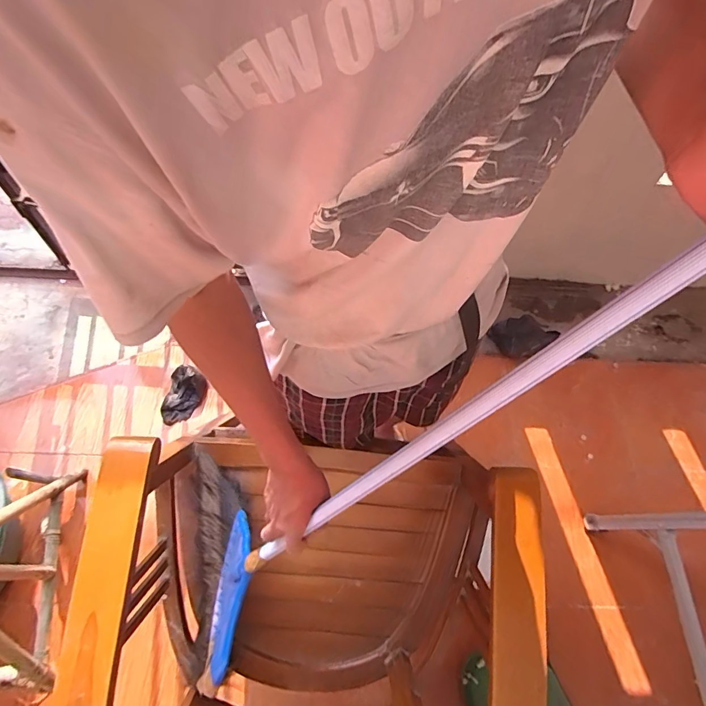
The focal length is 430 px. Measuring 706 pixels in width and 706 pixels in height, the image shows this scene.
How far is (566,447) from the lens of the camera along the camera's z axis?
1496 millimetres

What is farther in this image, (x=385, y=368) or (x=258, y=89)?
(x=385, y=368)

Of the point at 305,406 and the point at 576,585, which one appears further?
the point at 576,585

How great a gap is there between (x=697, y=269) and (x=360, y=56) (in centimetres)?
24.2

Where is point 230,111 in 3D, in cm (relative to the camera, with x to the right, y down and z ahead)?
(-5.4, -10.6, 19.0)

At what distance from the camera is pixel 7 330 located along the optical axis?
1.647 metres

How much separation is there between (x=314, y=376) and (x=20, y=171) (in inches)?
13.87

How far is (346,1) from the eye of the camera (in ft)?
0.537

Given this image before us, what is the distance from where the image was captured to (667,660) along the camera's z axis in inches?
47.18

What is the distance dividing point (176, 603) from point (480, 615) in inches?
20.27

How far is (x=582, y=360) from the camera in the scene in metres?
1.725

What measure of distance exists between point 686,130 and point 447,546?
0.762 m

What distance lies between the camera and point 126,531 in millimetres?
570

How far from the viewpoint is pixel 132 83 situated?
0.158 meters

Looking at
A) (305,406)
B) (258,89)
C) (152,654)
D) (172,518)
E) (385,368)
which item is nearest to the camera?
(258,89)

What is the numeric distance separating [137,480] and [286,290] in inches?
14.61

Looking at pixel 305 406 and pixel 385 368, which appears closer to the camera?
pixel 385 368

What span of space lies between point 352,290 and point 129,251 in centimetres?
18.0

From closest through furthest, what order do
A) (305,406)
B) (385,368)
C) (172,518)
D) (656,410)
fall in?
(385,368)
(305,406)
(172,518)
(656,410)

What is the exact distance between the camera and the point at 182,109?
17.6cm

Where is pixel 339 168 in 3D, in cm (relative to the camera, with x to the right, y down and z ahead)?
(-0.8, -10.0, 23.3)

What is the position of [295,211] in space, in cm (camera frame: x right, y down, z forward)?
(-3.7, -9.1, 27.8)

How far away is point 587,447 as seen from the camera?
1.506 meters
